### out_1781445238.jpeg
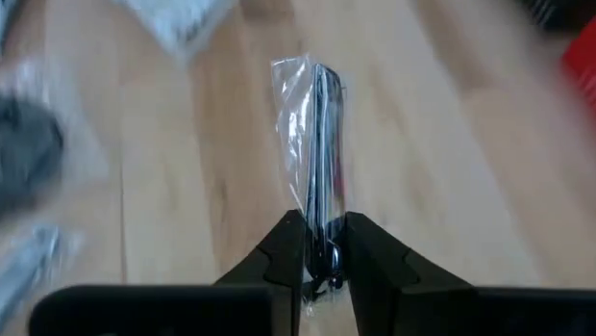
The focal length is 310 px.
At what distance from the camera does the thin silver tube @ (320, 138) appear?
0.106 m

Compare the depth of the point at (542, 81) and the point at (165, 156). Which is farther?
the point at (542, 81)

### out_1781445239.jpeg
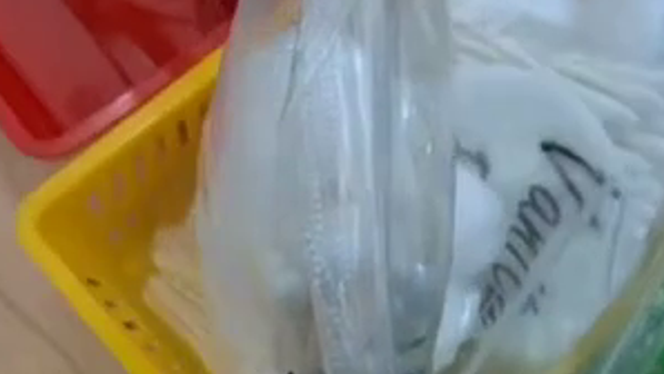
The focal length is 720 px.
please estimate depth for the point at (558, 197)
0.159 m

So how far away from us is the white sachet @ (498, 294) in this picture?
0.155 m

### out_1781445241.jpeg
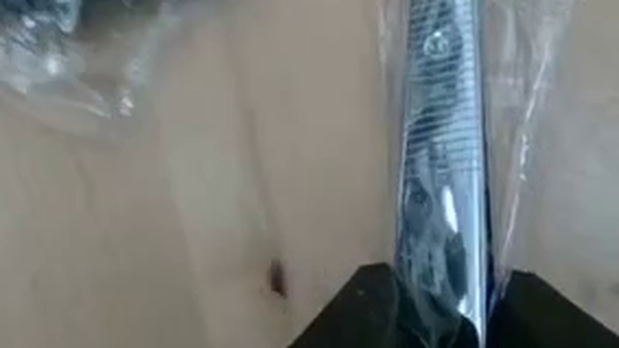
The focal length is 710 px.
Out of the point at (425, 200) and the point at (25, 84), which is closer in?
the point at (425, 200)

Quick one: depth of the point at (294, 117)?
0.116 m

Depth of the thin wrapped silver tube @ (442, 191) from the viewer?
0.102 m

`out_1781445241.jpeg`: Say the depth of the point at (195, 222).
0.116 m

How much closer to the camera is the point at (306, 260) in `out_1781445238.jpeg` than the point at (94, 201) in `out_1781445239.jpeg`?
0.081 m

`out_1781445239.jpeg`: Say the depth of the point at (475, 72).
0.164 m

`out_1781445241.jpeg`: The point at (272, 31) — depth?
0.119 m

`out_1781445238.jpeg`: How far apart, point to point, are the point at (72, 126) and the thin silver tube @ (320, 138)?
0.160 m

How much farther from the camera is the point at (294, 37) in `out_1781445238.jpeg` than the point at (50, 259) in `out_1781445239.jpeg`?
0.062 m

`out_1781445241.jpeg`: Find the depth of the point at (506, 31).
0.113 m

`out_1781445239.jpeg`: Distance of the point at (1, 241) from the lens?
0.209 m

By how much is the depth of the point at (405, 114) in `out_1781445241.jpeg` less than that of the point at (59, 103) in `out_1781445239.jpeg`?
0.113 m

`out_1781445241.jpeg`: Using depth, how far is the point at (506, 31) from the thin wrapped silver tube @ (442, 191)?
0.031 m

